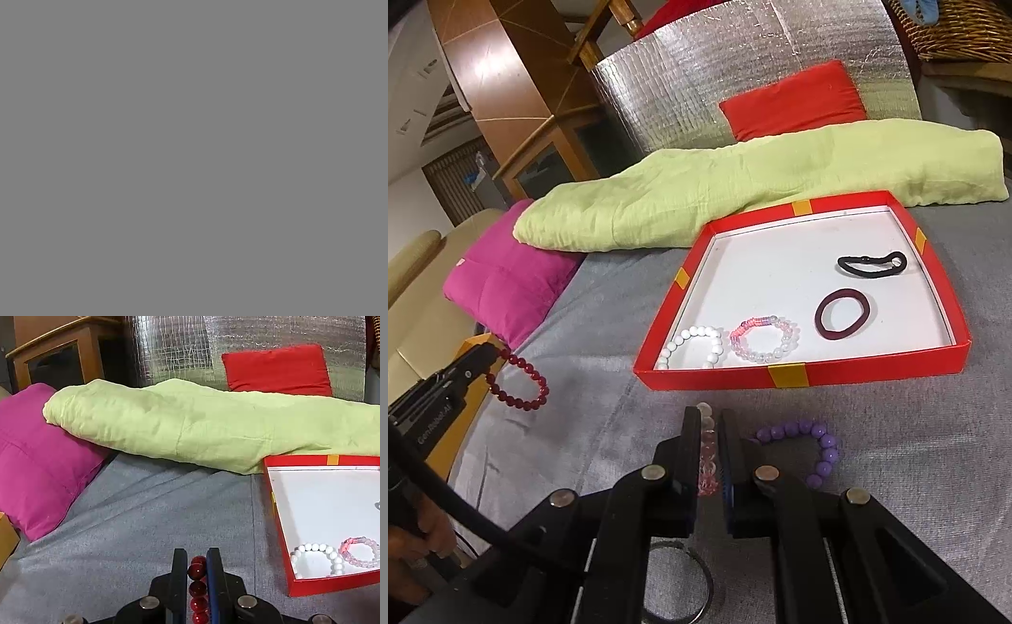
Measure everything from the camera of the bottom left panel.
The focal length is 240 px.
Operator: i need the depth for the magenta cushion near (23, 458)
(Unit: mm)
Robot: Close to 381 millimetres.
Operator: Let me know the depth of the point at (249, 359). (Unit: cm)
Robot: I'd estimate 86.0 centimetres.
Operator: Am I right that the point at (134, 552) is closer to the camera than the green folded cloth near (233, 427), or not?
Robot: Yes
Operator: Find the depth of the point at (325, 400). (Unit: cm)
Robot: Its depth is about 51.0 centimetres.
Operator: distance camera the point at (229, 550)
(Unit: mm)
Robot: About 282 millimetres from the camera.
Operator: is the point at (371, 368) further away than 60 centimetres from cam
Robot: Yes
